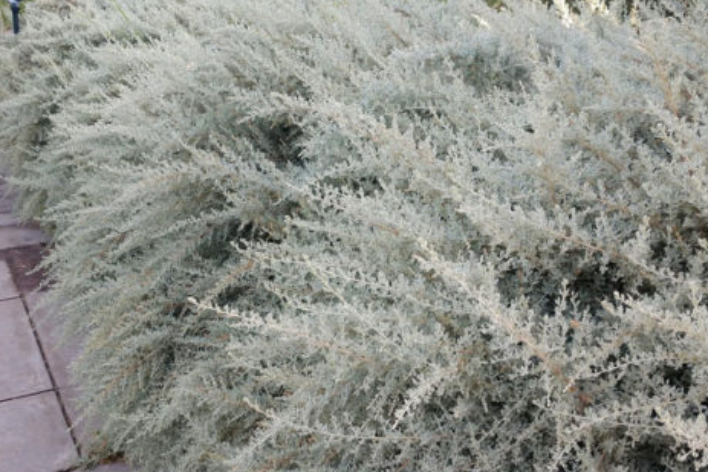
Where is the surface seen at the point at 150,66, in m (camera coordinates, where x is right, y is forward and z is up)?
(-0.69, 2.51, 0.58)

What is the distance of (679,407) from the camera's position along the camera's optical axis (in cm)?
90

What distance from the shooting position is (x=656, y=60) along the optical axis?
4.27 ft

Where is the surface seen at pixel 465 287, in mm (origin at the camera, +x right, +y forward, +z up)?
(145, 955, -68)

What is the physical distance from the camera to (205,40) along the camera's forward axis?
2.43 meters

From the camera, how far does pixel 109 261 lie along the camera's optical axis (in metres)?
2.12

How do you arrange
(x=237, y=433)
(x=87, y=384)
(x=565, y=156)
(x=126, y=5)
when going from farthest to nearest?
(x=126, y=5) → (x=87, y=384) → (x=237, y=433) → (x=565, y=156)

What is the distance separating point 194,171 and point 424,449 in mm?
960

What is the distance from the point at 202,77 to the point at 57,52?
5.81ft

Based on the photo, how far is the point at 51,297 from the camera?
87.3 inches

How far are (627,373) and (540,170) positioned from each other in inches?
14.2

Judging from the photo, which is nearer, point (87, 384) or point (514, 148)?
point (514, 148)

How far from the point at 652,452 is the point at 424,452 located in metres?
0.31

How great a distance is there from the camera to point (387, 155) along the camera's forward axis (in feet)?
4.50

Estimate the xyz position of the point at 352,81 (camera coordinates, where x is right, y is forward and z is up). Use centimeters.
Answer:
(0, 179, 37)

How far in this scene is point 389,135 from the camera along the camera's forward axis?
51.8 inches

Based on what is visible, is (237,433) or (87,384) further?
(87,384)

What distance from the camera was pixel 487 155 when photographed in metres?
1.37

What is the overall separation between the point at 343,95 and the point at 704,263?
3.18 ft

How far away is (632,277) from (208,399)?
2.85ft

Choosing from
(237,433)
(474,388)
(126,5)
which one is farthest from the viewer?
(126,5)

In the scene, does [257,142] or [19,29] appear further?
[19,29]

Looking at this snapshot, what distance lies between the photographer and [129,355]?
185cm
